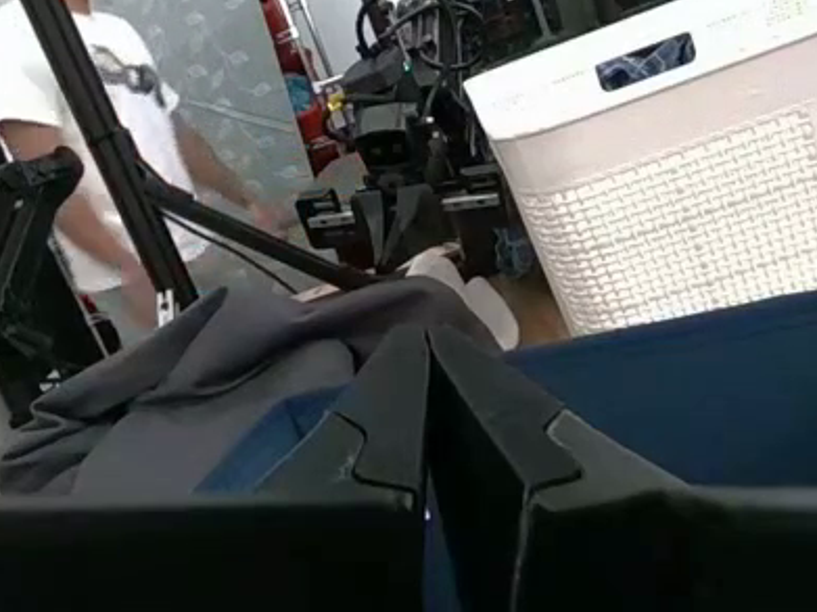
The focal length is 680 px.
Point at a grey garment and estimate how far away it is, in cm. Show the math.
Position in the image: (134, 427)
Edge pixels: (1, 488), (433, 281)
Size in pixels = √((433 − 1)² + (488 − 281)²) = 479 px
True size ≈ 29.6 cm
Depth = focal length × true size / size in pixels = 680 × 29.6 / 479 = 42.0 cm
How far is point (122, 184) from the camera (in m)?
0.780
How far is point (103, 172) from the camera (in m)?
0.780
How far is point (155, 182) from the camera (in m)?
0.797
